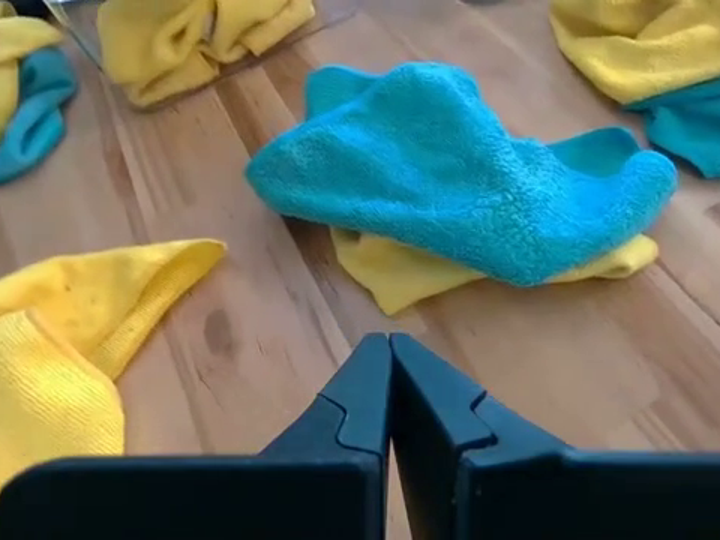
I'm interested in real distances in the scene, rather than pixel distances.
Q1. Give me the direct distance from the spot at [5, 38] to the spot at [285, 119].
A1. approximately 0.251 m

Q2. quick q: the spot at [285, 119] farther from cam than the spot at [690, 147]?
A2. yes

Q3. Who is nearer to the camera, the spot at [191, 260] or the spot at [204, 93]?
A3. the spot at [191, 260]

Q4. What's the depth to the spot at [5, 38]?
A4. approximately 0.394 m

Q5. The spot at [152, 305] and the spot at [483, 54]: which one is nearer to the camera?
A5. the spot at [152, 305]

Q6. dist the spot at [483, 54] to the spot at [191, 260]?
A6. approximately 0.277 m

Q7. How far is the spot at [690, 147] away from the spot at [152, 305]?
A7. approximately 0.347 m

